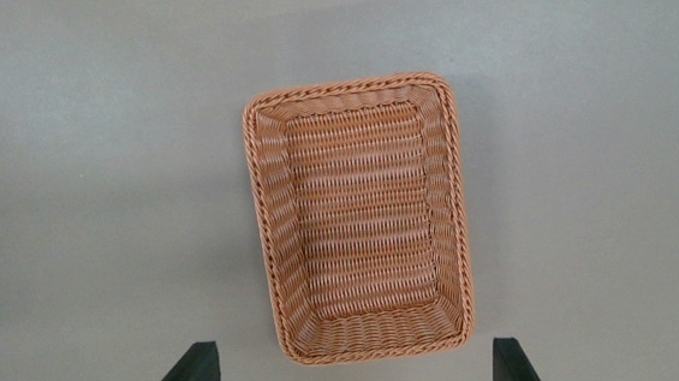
Question for the scene: gripper goes 0.3 m ahead in its facing direction — is the basket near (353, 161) still beyond it? Answer yes or no. -> yes
do i go right to grab the basket? Answer yes or no. -> no
How far is the basket displaced vertically from the end effector's aim, in the end effector frame? (in m) Answer in a sentence. -> Nudge it 0.031 m up.
